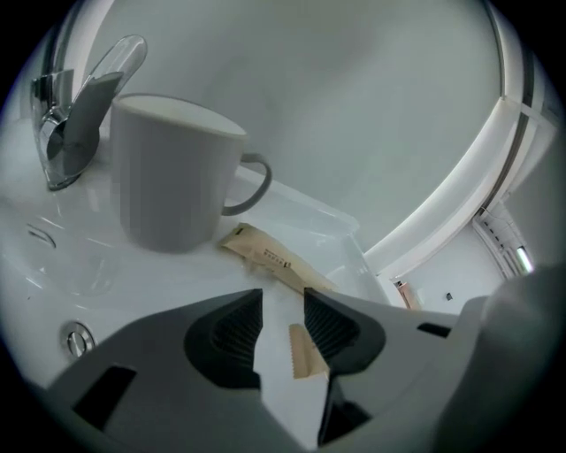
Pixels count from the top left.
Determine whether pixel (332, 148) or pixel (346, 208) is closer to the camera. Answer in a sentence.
Looking at pixel (332, 148) and pixel (346, 208), what sits nearer the lens is pixel (332, 148).
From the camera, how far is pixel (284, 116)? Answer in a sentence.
The distance from the camera to pixel (284, 116) is 21.6 cm.
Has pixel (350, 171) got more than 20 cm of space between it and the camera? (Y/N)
Y
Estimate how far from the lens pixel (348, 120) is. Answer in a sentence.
Pixel (348, 120) appears at a camera distance of 24.1 cm.
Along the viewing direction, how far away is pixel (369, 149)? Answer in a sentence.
Seen from the camera, pixel (369, 149) lies at a depth of 30.7 cm.
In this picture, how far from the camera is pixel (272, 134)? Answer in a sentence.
The distance from the camera to pixel (272, 134) comes out to 23.9 cm.
